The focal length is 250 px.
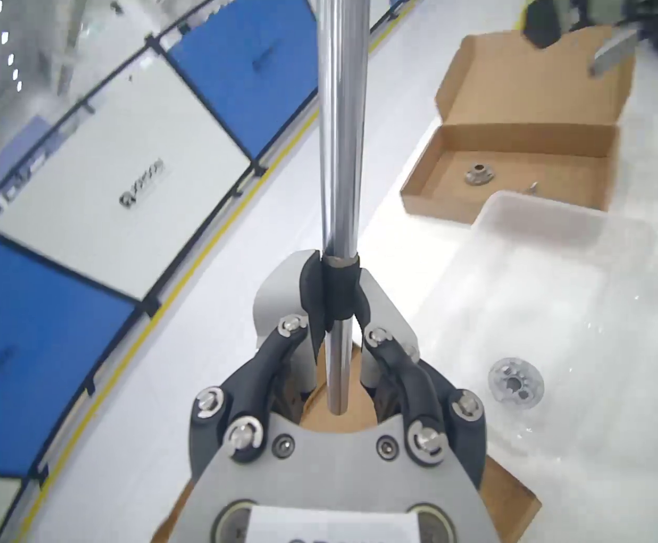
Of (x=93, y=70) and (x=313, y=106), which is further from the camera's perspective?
(x=313, y=106)

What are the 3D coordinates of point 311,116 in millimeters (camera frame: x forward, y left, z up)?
(1852, 130, 1164)

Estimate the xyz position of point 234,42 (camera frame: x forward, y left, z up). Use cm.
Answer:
(144.3, 57.8, 141.5)

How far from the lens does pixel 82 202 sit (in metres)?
1.159

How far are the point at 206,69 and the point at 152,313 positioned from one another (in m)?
1.503

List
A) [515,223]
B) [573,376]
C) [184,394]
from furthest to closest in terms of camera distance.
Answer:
1. [184,394]
2. [515,223]
3. [573,376]

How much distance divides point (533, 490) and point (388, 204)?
503 mm

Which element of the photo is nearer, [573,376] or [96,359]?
[573,376]

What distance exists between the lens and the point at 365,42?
78mm

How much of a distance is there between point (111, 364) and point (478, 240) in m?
1.885

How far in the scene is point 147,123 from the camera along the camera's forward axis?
4.264 ft

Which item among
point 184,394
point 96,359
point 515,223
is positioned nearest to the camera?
point 515,223

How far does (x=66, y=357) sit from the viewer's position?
116.5 cm

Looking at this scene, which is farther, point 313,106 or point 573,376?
point 313,106

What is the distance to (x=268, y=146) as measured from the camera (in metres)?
1.785

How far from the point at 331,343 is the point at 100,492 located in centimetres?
170.9

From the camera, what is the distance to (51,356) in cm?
111.5

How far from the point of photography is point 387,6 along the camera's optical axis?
2014mm

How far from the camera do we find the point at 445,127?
0.526 meters

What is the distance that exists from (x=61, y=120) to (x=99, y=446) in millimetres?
1649

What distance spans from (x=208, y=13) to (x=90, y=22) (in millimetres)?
624

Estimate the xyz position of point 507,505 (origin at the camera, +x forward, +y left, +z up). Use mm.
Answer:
(256, -198, -258)

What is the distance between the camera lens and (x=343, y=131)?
9.1 centimetres
